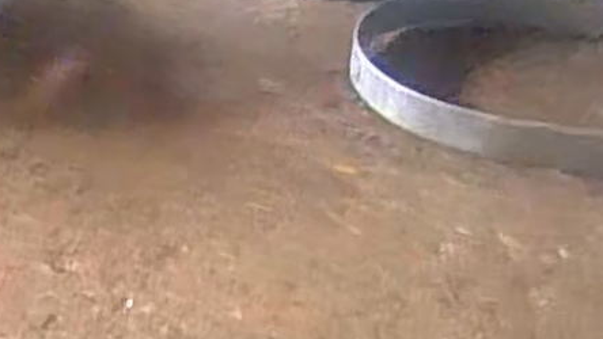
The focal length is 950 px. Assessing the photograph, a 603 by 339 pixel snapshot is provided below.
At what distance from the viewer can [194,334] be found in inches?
31.26

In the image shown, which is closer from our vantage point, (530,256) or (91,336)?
(91,336)

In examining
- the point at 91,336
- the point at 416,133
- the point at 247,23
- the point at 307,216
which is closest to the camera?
the point at 91,336

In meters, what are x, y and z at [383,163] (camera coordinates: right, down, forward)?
(0.086, -0.008, 1.049)

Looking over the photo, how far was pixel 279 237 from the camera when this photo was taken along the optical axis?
36.39 inches

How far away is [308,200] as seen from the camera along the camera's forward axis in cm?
98.0

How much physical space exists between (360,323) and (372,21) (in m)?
0.658

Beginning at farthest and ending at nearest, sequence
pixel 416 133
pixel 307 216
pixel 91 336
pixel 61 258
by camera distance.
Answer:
pixel 416 133 → pixel 307 216 → pixel 61 258 → pixel 91 336

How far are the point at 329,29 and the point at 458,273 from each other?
0.531m

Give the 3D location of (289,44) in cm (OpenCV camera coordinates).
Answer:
(-1.7, -17.2, 130.7)

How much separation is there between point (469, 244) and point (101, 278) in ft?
1.146

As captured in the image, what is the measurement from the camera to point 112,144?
106.1 cm

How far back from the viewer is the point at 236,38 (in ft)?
4.509

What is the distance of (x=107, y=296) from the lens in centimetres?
81.9

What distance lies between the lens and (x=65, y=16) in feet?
4.672

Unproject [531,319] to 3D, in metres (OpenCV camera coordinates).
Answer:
(0.193, 0.127, 0.868)

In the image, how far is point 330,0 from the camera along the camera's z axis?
4.739 feet

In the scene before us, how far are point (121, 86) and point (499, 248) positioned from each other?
54.5cm

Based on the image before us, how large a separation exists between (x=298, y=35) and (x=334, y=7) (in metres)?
0.116

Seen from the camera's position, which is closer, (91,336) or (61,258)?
(91,336)

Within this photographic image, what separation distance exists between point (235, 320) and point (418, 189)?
29.1 cm

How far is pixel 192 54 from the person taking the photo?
134.5 cm

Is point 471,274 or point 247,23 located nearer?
point 471,274
